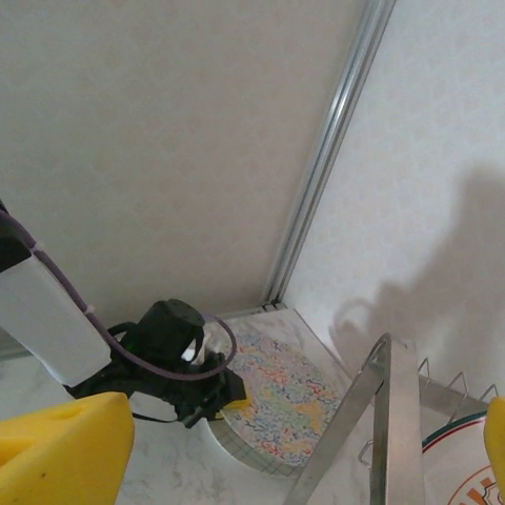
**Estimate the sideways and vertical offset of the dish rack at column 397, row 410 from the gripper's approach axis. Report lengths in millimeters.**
Right by 49 mm / down by 105 mm

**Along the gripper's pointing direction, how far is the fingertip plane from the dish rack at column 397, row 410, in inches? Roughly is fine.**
4 in

